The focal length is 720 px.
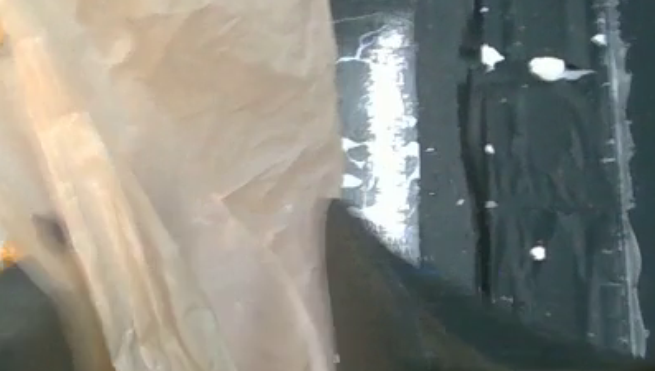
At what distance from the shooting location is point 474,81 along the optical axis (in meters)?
0.360

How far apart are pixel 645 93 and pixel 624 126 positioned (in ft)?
0.068

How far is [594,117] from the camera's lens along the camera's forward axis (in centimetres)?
36.1

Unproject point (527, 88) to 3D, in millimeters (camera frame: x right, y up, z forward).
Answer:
(96, 48, 361)

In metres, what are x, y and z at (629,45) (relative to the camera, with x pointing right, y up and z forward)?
(0.148, 0.070, 0.369)

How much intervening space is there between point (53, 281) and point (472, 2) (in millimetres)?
312

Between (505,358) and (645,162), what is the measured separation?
0.316 meters

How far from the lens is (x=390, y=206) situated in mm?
341

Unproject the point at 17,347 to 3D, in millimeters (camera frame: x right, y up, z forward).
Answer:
(-33, -17, 73)

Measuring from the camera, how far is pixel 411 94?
0.353 metres

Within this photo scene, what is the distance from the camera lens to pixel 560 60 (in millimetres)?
365

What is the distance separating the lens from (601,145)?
0.359 meters

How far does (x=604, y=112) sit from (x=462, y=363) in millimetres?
321

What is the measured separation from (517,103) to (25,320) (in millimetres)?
312

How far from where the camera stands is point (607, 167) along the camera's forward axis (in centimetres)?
35.7

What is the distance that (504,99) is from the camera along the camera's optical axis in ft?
1.179

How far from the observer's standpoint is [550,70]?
0.364 metres

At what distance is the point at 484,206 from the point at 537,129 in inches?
1.84
